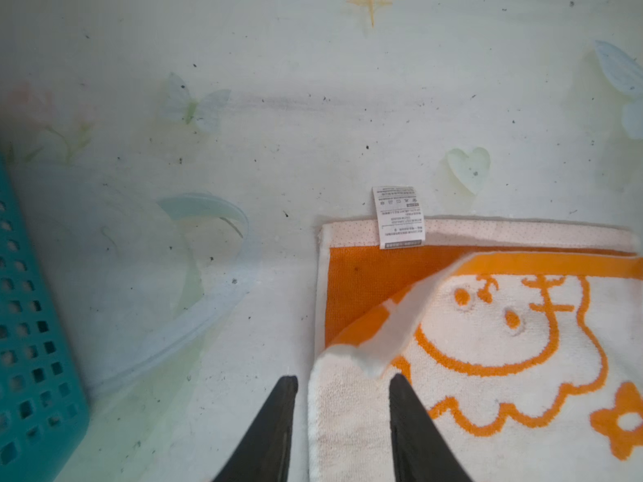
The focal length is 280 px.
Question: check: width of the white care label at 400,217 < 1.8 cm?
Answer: no

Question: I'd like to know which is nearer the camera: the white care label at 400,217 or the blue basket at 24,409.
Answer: the blue basket

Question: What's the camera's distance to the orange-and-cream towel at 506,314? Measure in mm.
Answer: 192 mm

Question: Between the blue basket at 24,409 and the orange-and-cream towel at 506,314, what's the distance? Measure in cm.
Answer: 26.0 cm

